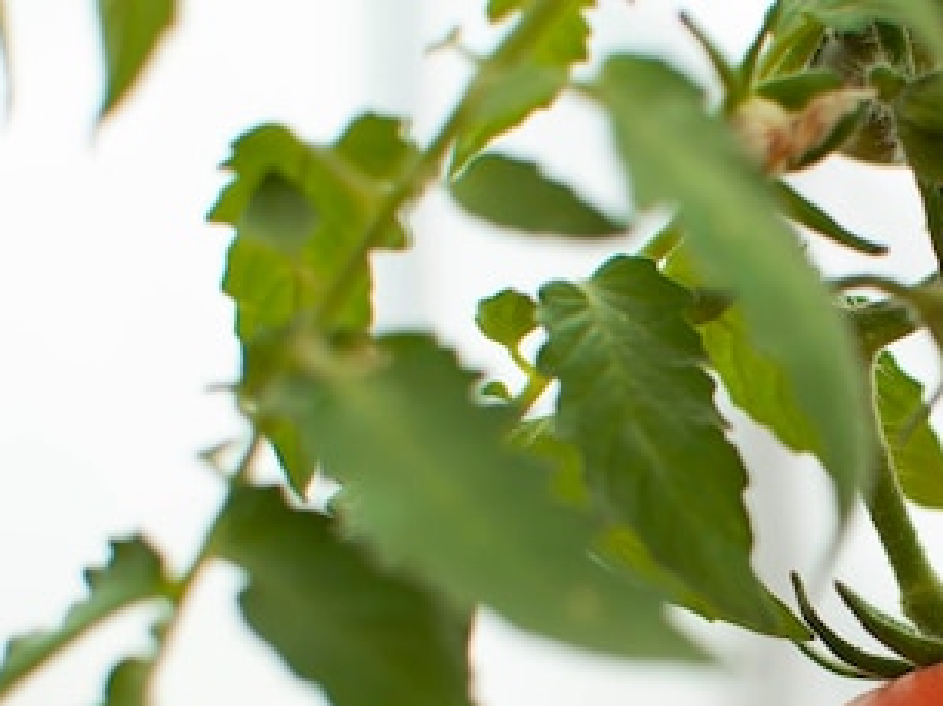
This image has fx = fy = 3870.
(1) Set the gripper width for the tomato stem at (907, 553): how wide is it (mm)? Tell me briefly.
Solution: Roughly 6 millimeters.
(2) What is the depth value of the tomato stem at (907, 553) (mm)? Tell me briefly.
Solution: It's about 617 millimeters away.
